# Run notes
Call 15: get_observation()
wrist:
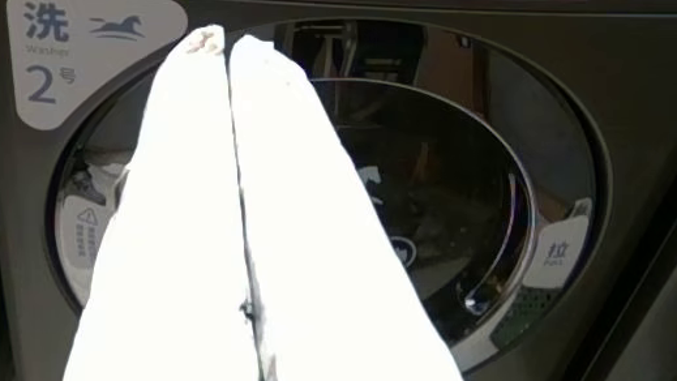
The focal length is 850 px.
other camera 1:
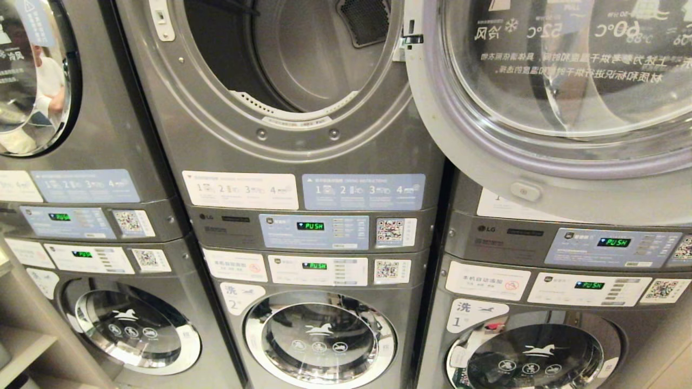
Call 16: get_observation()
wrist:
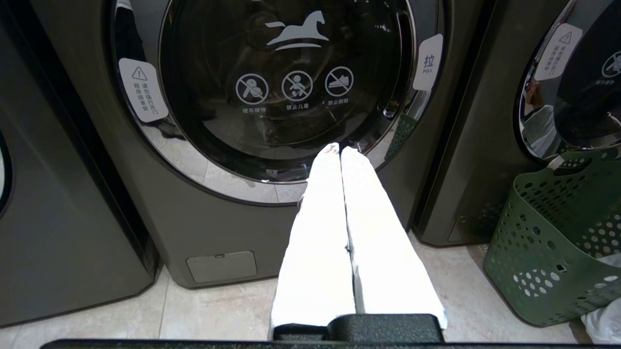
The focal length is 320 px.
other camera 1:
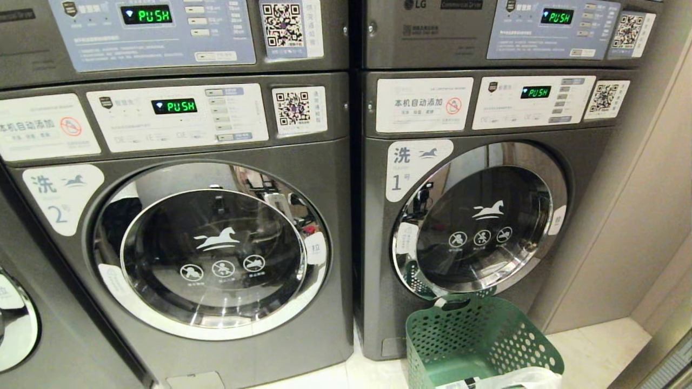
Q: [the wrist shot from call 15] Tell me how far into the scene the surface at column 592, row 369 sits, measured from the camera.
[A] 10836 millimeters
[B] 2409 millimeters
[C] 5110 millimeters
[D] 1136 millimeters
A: D
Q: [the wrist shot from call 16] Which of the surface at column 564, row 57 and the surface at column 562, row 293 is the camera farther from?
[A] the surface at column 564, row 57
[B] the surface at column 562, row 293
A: B
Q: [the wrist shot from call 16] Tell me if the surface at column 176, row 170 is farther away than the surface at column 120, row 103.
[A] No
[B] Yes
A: B
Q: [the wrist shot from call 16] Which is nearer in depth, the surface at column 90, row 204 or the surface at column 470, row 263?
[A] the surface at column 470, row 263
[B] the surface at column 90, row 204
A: B
